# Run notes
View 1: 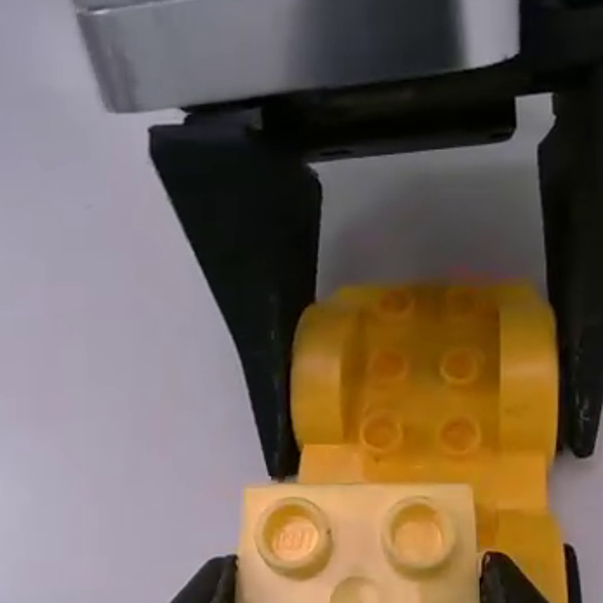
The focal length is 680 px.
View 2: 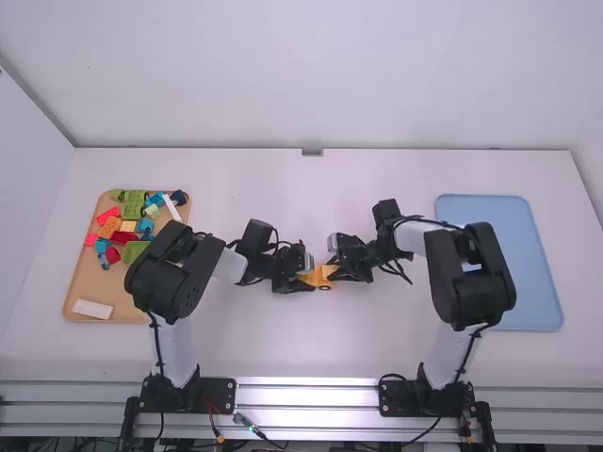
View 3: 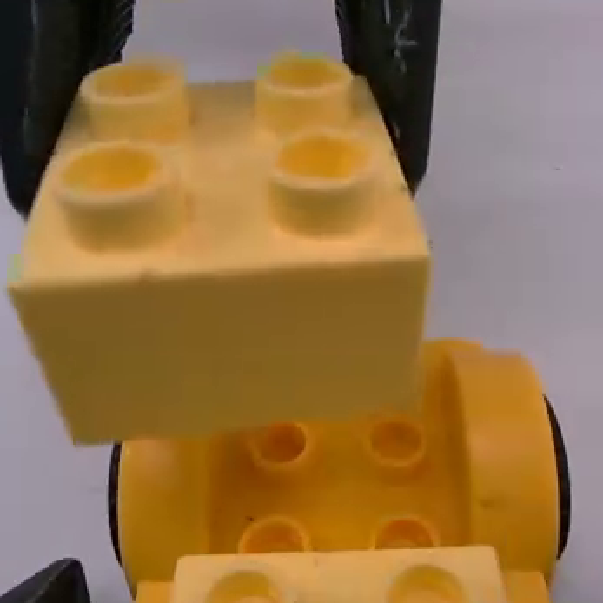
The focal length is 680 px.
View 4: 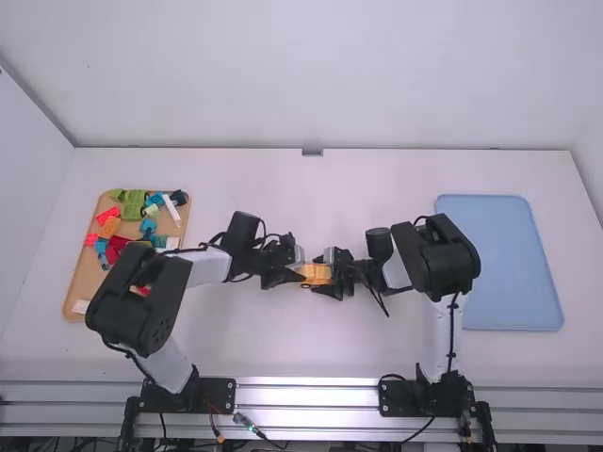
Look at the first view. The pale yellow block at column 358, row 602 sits 86 millimeters from the camera.
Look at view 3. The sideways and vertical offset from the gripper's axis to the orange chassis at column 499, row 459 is 17 millimeters to the right and 23 millimeters up.
